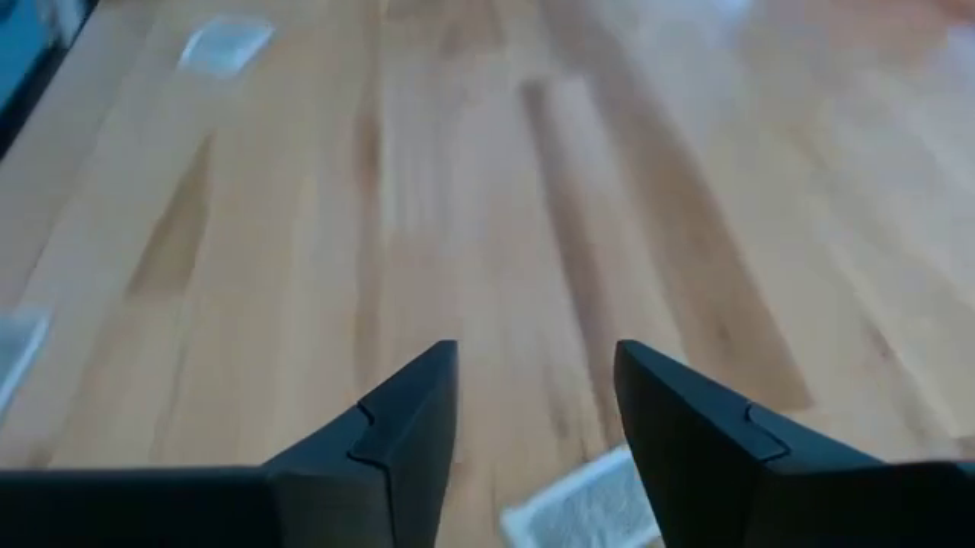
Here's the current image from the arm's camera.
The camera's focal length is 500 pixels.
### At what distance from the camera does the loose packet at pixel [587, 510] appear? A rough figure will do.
Around 18 centimeters.

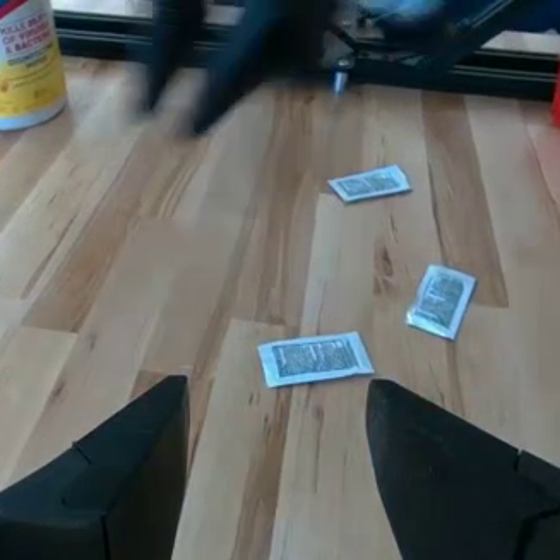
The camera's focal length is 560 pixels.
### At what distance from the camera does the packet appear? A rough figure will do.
Around 32 centimeters.

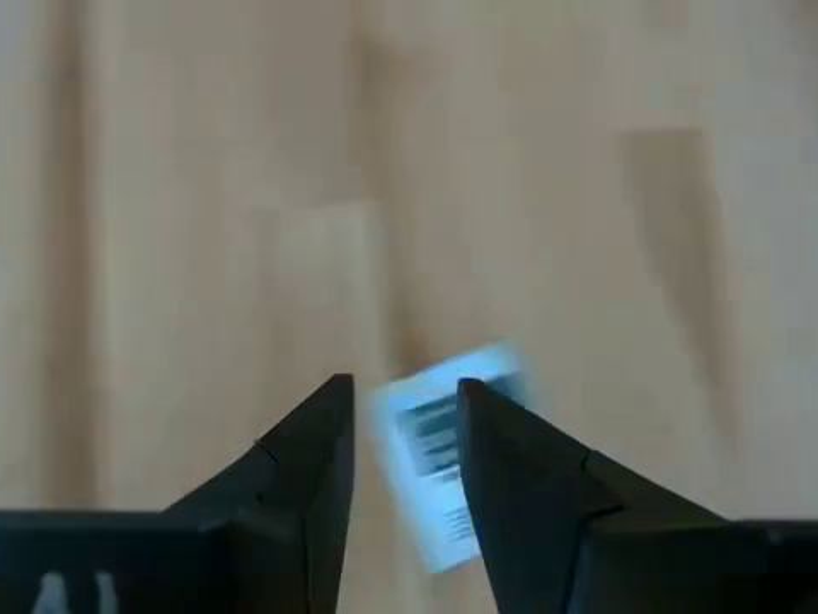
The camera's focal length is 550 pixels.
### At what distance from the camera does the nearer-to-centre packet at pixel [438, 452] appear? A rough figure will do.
Around 16 centimeters.

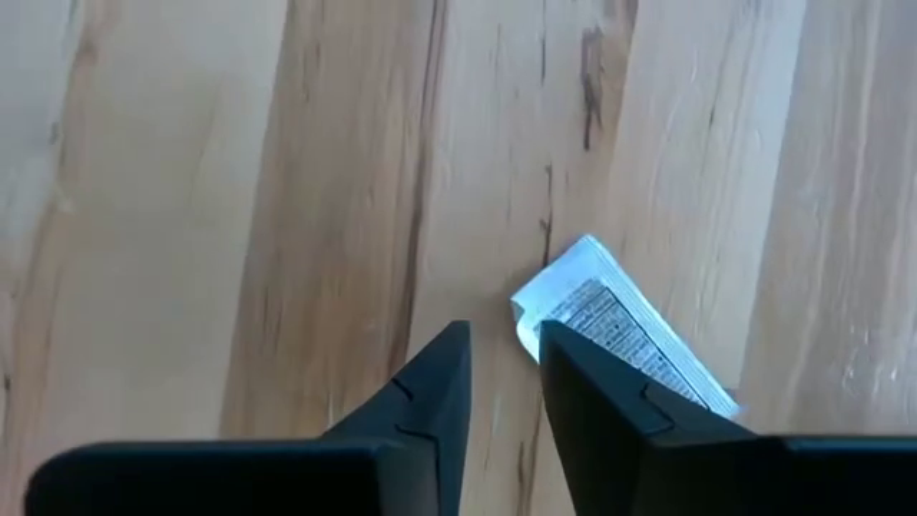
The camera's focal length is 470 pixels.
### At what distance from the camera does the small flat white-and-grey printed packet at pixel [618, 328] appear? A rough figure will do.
Around 11 centimeters.

